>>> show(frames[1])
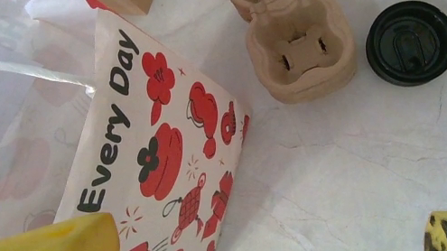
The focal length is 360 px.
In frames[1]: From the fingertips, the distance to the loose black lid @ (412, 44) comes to 14 inches.
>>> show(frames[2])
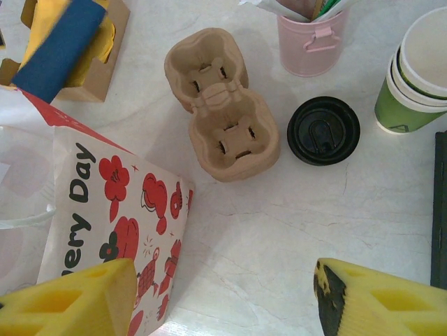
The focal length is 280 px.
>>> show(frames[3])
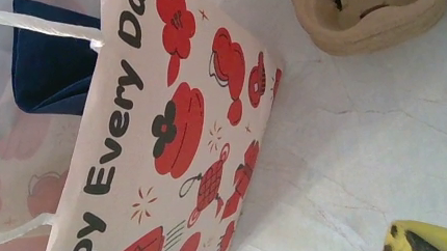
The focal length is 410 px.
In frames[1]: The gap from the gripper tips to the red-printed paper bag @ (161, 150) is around 7 inches.
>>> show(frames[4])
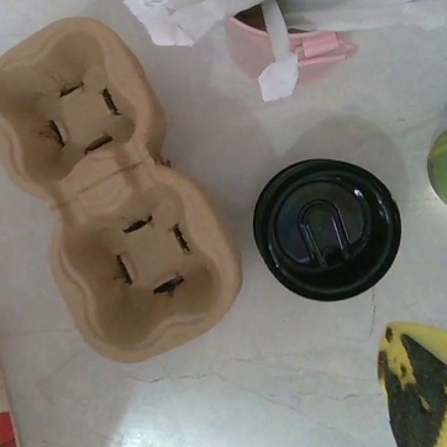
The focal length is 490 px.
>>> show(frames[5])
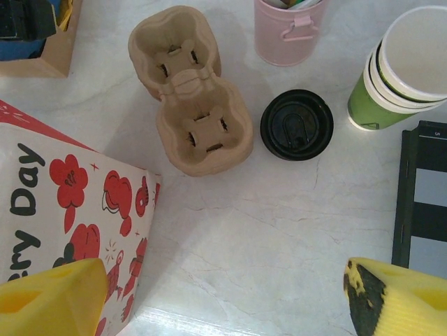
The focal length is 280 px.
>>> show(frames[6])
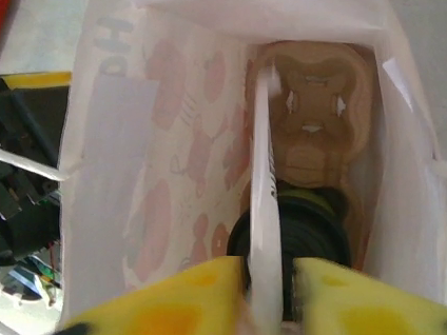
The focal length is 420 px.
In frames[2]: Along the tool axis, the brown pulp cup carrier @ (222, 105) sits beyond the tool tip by 11 inches.
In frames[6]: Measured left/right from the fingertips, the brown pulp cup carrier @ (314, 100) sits 2 inches to the right.
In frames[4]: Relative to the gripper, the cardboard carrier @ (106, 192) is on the left.
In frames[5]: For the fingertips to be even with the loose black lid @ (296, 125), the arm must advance 11 inches.
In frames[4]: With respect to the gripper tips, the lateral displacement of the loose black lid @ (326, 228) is 4 inches to the right.
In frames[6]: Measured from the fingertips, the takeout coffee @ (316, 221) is 8 inches away.
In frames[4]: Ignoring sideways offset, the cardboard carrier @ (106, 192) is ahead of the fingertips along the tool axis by 8 inches.
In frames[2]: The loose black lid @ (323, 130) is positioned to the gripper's right.
